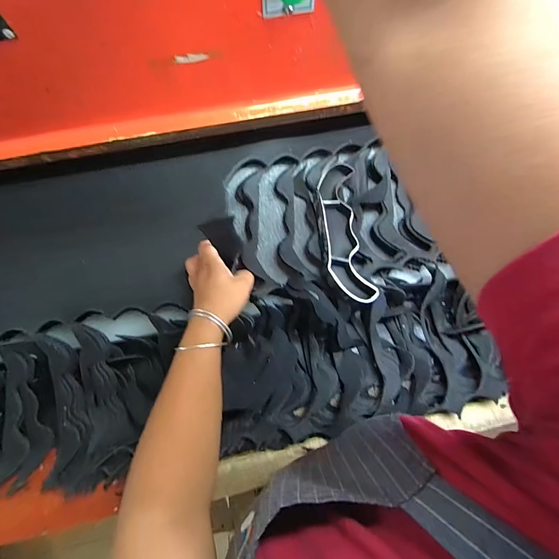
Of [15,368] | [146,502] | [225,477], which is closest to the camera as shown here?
[146,502]

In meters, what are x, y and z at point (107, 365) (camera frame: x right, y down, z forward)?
(-0.259, 0.129, 0.483)

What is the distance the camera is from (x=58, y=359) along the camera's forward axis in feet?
1.501

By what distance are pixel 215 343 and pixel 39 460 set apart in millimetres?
316

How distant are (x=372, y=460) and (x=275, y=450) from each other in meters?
0.221

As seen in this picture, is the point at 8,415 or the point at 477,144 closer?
the point at 477,144

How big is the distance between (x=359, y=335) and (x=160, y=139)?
0.437m

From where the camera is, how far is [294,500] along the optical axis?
207 mm

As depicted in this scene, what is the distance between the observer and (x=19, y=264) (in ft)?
1.666

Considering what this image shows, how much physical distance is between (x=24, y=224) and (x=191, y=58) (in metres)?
0.375

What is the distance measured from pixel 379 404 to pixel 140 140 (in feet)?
1.728

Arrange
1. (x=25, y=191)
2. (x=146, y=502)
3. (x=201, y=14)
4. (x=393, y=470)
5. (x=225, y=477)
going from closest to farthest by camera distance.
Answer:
(x=393, y=470), (x=146, y=502), (x=201, y=14), (x=225, y=477), (x=25, y=191)

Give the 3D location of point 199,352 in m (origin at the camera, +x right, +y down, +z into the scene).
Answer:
(-0.094, 0.085, 0.376)

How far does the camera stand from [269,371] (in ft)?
1.484

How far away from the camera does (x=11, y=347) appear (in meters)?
0.455

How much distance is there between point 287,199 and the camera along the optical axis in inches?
20.98

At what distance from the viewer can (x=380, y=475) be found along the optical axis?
0.751 ft

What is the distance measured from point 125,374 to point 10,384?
0.151 metres

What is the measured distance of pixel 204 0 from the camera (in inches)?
13.73

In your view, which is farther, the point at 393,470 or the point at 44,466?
the point at 44,466

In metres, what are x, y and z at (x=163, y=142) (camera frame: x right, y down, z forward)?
(-0.178, -0.211, 0.494)

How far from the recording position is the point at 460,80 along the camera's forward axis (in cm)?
12.3

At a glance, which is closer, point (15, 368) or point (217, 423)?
point (217, 423)
